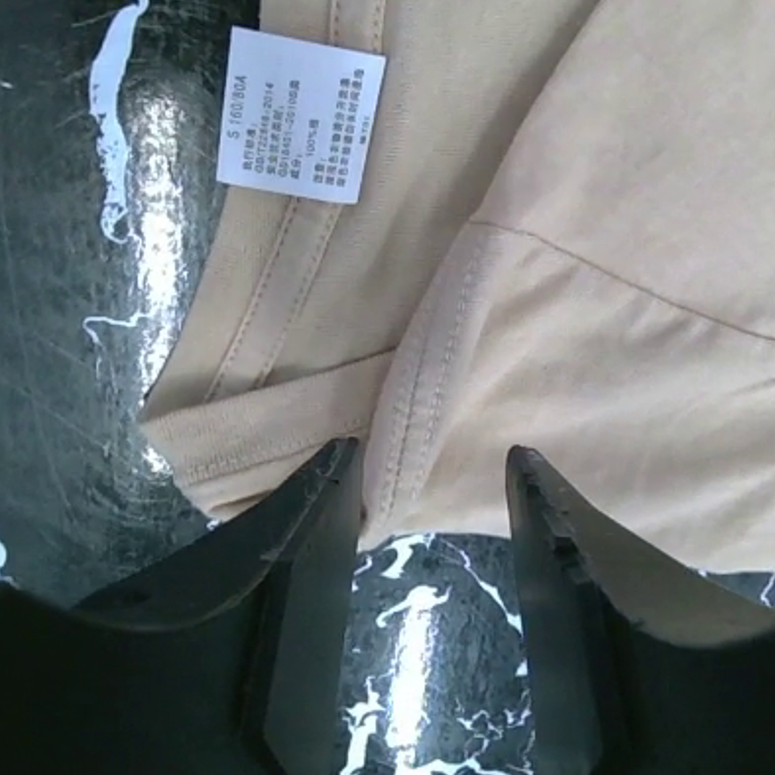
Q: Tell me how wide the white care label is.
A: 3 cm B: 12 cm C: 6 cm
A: A
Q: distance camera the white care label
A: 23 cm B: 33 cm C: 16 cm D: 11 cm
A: C
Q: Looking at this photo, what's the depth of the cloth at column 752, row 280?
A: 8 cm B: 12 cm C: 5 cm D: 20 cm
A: D
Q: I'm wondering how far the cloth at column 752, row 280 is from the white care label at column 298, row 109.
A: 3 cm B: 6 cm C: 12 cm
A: C
